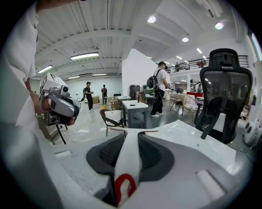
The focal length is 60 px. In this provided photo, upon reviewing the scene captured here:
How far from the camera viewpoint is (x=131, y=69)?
317.2cm

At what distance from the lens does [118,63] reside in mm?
3838

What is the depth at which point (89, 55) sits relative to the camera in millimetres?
1739

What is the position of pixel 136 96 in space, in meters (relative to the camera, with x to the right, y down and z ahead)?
(0.252, -0.417, 3.287)

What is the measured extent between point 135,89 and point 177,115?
2.383 meters

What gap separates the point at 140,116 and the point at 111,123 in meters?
0.687

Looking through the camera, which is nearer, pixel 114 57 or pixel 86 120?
pixel 86 120

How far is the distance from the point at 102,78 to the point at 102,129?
4974mm

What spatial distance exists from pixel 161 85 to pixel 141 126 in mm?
1186

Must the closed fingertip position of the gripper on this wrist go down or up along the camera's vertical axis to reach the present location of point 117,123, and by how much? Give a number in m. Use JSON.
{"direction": "down", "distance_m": 0.346}

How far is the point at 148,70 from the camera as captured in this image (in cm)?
375.3

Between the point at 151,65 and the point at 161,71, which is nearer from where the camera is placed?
the point at 161,71

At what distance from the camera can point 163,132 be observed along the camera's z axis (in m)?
0.427

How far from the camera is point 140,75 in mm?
3514

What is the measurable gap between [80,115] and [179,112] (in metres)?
4.340

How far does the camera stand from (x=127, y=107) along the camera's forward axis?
3.781ft

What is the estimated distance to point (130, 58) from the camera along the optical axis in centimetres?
300.2

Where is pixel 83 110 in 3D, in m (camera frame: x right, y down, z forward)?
(-2.955, 0.384, 3.248)

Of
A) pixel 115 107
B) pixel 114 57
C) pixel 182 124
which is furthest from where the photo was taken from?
pixel 114 57

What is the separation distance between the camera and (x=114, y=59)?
302.9 centimetres

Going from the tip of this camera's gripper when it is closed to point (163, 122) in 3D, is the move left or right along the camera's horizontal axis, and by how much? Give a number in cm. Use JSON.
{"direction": "right", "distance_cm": 83.6}

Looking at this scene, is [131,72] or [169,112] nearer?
[169,112]

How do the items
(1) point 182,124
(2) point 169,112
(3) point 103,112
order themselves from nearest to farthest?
(1) point 182,124, (3) point 103,112, (2) point 169,112

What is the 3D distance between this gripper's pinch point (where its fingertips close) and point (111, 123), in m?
1.249

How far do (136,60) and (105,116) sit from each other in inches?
140.60

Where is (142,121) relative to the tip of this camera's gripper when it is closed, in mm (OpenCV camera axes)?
(241, 308, 1141)

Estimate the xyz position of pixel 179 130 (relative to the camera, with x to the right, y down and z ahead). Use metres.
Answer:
(0.386, 0.216, 0.403)
